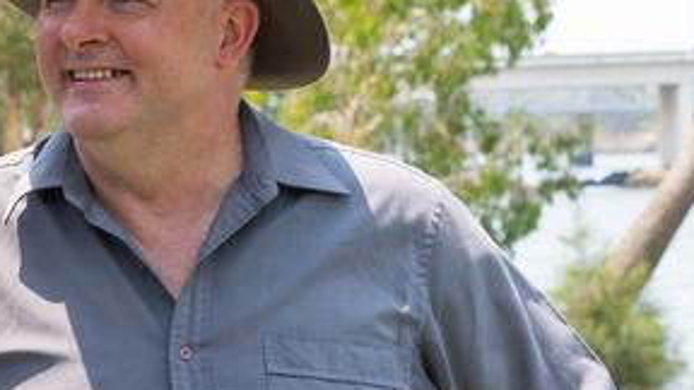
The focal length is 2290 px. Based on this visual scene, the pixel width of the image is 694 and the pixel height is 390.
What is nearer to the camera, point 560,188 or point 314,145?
point 314,145

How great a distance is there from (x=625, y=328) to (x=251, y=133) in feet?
47.6

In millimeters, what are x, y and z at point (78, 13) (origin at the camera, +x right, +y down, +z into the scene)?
(-395, -268, 3413)

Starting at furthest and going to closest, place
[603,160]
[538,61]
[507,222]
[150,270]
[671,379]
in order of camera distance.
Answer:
[603,160] > [538,61] > [507,222] > [671,379] > [150,270]

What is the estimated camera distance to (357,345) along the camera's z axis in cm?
339

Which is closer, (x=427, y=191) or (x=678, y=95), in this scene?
(x=427, y=191)

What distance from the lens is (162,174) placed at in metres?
3.46

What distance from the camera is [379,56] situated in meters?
22.4

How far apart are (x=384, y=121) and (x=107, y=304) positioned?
62.7 feet

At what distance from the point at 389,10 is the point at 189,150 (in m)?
18.7

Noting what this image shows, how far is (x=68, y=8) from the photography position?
3.45 meters

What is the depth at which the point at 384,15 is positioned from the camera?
22.2 metres

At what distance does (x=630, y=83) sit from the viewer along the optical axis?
4243cm

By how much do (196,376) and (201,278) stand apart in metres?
0.15

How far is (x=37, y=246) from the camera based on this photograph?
3440 mm

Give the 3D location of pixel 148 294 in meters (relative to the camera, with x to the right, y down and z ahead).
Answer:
(-0.29, 0.15, 3.38)

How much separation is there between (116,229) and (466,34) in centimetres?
1914

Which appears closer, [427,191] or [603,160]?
[427,191]

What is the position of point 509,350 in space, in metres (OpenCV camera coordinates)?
(0.25, 0.24, 3.51)

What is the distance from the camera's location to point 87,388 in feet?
10.9

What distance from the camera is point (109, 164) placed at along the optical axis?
3.44m

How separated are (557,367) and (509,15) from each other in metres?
19.2

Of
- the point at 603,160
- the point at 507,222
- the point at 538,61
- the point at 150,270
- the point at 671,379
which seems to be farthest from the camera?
the point at 603,160
